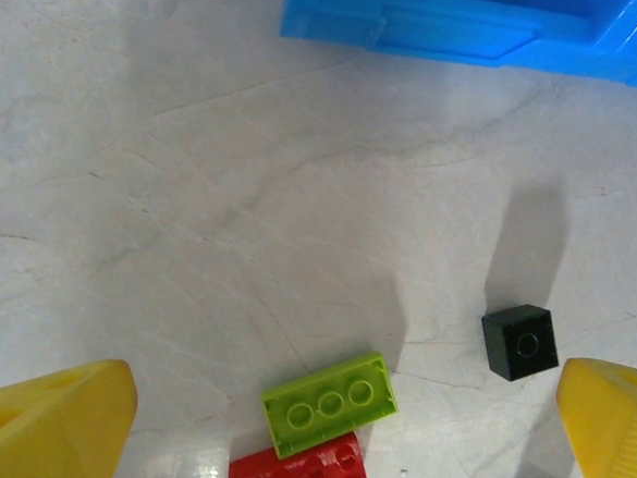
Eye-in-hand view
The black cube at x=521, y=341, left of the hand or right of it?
right
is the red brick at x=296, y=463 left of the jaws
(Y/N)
Y.
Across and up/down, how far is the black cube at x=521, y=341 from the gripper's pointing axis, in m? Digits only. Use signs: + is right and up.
[0.094, -0.084]
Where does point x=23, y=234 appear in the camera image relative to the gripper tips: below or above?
Above.
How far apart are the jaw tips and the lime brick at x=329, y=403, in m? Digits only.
0.133
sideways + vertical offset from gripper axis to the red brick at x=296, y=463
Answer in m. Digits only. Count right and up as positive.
[-0.022, -0.121]
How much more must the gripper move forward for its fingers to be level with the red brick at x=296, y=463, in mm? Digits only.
64
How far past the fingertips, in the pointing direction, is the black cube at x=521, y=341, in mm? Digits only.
106
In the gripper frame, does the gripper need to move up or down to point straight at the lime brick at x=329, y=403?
down
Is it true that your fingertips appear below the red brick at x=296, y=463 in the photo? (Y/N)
N.
